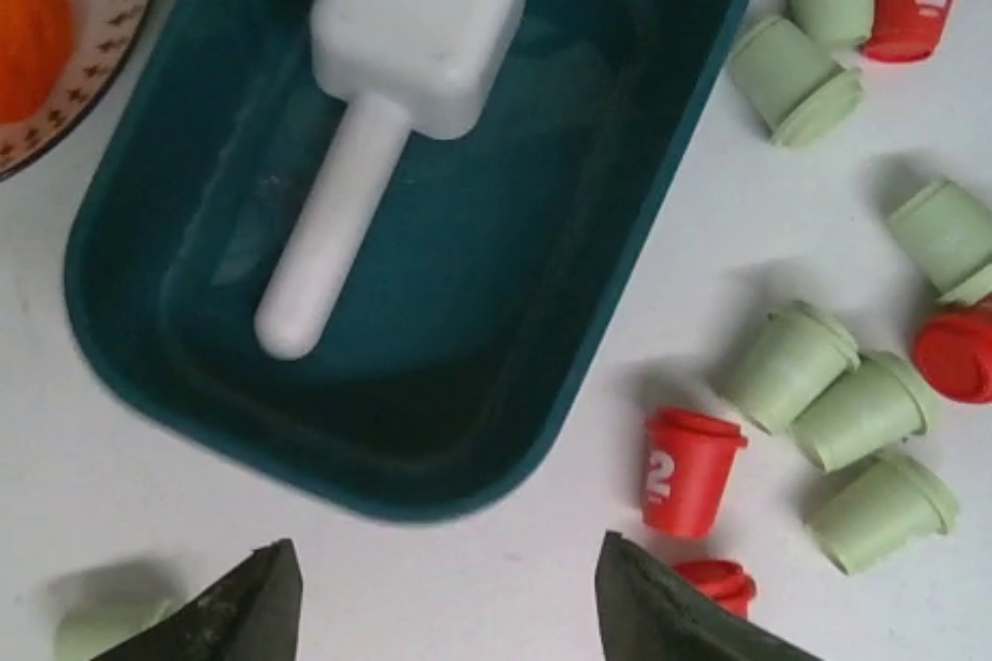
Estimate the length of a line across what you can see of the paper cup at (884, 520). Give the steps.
True size ~ 4.5 cm
Edge pixels: (835, 565), (934, 476)
Size in pixels = sqrt((934 - 835)**2 + (565 - 476)**2) = 133 px
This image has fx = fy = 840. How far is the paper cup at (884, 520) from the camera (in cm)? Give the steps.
Distance from the camera = focal length * true size / size in pixels = 840 * 4.5 / 133 = 28.4 cm
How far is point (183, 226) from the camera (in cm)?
30.9
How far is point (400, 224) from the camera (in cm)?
31.9
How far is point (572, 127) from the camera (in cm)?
32.1
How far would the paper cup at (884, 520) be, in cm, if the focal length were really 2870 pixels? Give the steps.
Distance from the camera = focal length * true size / size in pixels = 2870 * 4.5 / 133 = 97.1 cm
